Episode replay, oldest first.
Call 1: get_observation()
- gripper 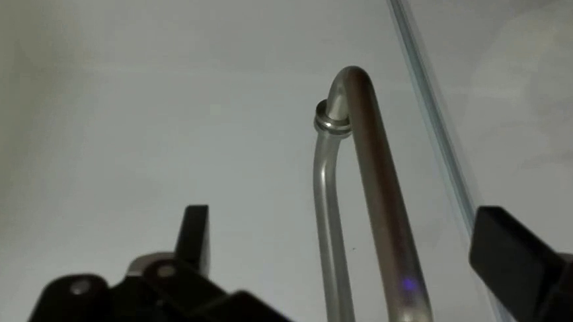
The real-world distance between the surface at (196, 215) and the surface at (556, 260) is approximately 9.8cm.
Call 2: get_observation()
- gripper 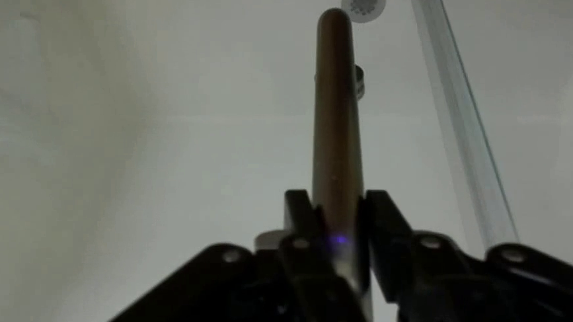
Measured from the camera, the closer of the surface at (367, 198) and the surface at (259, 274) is the surface at (259, 274).
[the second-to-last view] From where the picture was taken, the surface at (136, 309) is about 10.9cm away.
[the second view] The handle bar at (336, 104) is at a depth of 20.2cm.
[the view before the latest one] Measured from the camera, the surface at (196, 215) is 14.2cm away.
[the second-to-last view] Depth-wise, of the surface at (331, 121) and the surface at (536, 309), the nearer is the surface at (536, 309).
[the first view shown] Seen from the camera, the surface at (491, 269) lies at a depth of 15.4cm.
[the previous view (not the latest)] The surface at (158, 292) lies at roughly 10.6cm from the camera.
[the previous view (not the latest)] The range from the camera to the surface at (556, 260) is 13.0cm.
